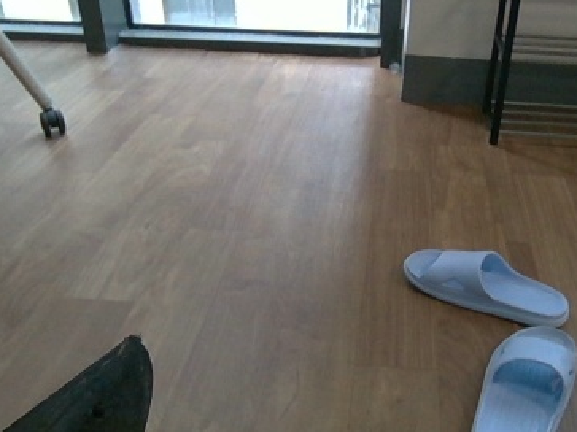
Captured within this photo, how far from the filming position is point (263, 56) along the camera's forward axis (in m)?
1.807

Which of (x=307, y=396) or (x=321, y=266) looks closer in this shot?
(x=307, y=396)

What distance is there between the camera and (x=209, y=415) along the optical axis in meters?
0.730

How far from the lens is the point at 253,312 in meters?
0.875

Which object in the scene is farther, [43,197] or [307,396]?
[43,197]

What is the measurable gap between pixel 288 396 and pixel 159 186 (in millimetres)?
579

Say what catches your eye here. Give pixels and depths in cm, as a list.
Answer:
- caster (46, 121): 139.4 cm

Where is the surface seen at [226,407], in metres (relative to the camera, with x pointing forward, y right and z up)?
(0.737, -0.070, -0.222)

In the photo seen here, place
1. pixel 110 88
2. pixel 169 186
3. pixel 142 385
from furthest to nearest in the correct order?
pixel 110 88 > pixel 169 186 > pixel 142 385

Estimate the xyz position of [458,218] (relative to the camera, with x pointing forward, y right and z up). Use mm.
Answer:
(1043, 285, -4)

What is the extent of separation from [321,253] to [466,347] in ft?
0.918

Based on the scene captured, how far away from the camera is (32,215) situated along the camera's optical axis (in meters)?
1.140

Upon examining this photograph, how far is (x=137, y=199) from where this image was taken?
116.6 centimetres

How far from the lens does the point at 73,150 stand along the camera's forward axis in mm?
1357

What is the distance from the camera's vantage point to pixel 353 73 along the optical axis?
1.649 metres

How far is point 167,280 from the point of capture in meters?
0.952

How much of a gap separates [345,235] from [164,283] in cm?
29.1

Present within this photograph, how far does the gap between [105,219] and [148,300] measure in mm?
258
